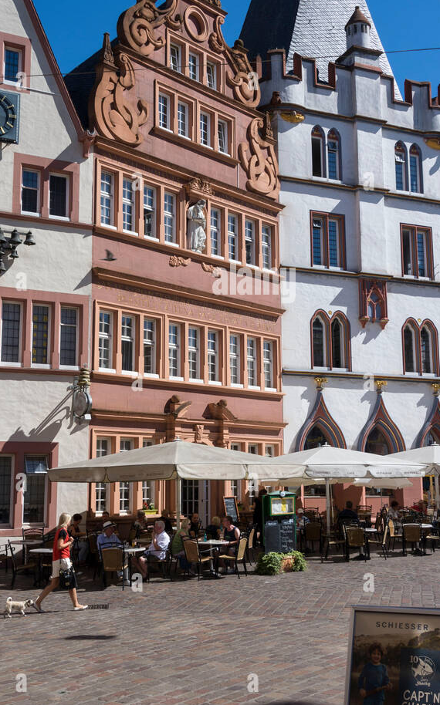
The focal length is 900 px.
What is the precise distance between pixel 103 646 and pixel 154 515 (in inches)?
609

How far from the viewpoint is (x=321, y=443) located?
3513 centimetres

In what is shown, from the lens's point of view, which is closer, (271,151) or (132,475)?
(132,475)

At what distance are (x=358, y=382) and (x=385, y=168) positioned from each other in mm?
9524

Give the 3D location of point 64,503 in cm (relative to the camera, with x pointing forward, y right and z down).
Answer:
(2537, -432, 419)

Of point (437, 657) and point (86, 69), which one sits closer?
point (437, 657)

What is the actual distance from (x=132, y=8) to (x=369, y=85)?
12782mm

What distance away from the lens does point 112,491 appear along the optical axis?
26749 millimetres

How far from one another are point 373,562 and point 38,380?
1027 cm

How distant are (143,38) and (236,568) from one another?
17.9m

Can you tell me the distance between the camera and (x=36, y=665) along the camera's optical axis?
11.1m

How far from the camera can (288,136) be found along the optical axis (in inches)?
1418

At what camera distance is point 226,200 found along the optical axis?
3245cm

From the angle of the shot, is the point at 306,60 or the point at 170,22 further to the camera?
the point at 306,60

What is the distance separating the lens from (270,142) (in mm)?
34974

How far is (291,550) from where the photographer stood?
2261 centimetres

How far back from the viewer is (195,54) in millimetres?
32046

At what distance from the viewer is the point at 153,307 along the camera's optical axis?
28.6 m

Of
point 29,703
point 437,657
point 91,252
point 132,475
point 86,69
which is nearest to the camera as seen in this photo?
point 437,657

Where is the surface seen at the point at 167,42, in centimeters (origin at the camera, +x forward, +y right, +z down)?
(3063, -180, -1067)

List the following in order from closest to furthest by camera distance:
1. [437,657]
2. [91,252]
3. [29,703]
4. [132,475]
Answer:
[437,657], [29,703], [132,475], [91,252]

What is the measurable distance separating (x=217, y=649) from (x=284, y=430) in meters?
22.5

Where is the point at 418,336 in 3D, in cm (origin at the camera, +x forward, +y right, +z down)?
(3855, 860, -68)
